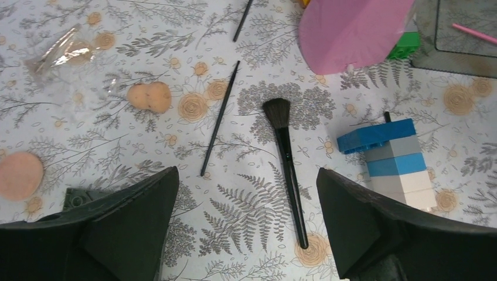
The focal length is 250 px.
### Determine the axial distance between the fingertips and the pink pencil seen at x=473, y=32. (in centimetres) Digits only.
26.8

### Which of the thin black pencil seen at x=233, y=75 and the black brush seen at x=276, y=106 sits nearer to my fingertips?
black brush

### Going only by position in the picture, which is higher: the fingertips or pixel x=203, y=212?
the fingertips

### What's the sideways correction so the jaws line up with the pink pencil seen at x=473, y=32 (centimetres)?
32.0 right

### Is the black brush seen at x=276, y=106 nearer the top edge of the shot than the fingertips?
yes

